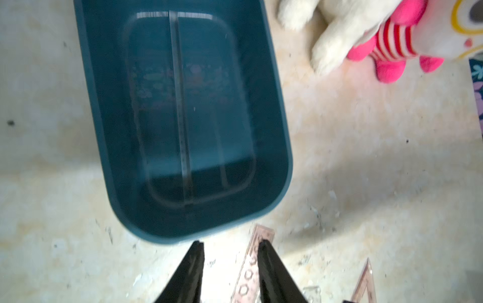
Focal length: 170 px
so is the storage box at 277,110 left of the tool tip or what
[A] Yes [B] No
[B] No

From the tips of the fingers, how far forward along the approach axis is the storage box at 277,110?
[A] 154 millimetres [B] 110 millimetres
[B] 110 millimetres

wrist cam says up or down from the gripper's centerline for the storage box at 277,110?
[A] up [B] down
[A] up

